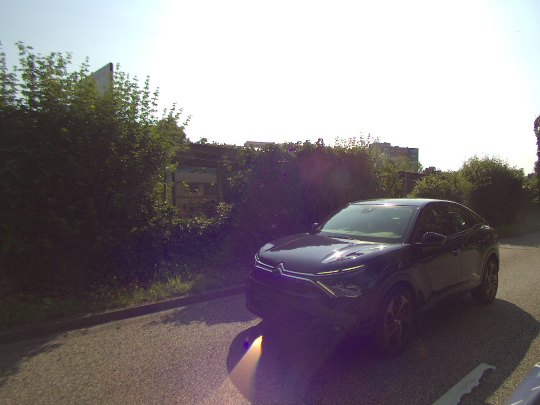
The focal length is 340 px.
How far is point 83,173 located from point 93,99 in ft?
3.52

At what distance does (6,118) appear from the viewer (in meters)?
5.03

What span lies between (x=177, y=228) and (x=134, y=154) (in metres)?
1.44

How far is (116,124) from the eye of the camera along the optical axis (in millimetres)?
5489

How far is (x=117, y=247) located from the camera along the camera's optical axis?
5.38 meters

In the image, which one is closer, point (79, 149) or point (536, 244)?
point (79, 149)

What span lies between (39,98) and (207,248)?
3.41 m

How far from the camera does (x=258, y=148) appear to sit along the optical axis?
7323mm

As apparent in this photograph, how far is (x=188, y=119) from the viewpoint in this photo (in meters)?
6.36

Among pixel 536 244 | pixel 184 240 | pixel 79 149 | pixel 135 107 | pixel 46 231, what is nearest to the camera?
pixel 46 231

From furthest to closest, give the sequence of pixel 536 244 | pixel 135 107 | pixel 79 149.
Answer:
pixel 536 244 > pixel 135 107 > pixel 79 149

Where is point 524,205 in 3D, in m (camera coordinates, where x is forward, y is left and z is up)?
(17.77, -13.75, -0.16)

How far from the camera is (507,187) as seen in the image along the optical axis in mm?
16376

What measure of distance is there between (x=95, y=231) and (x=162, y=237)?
1.07m

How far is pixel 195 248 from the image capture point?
6211 mm

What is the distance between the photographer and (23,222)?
4783mm

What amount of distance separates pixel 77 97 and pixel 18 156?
1.16 meters

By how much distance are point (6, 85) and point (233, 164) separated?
12.4ft

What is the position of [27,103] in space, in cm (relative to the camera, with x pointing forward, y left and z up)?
(484, 346, 136)

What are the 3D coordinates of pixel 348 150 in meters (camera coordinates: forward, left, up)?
(8.65, -2.04, 1.30)

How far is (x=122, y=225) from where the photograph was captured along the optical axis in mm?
5418

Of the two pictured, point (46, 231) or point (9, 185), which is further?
point (46, 231)
